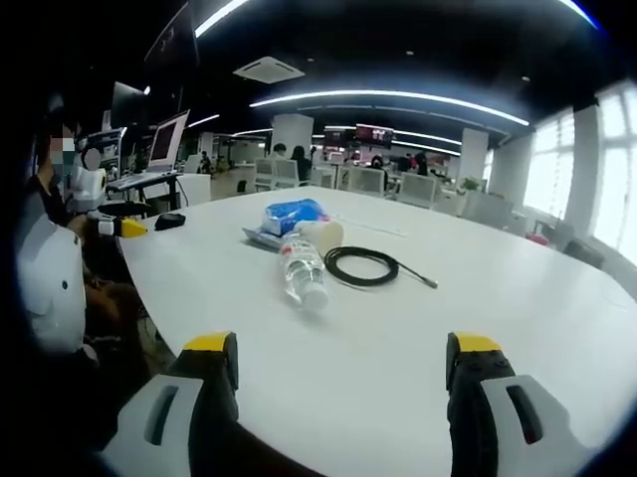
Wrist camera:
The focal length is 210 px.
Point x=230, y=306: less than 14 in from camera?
yes

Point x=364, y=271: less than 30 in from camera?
yes

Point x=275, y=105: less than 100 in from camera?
no

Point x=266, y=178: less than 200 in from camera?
yes

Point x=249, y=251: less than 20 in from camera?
yes

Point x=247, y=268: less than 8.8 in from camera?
no

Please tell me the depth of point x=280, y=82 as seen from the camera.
140.5 in

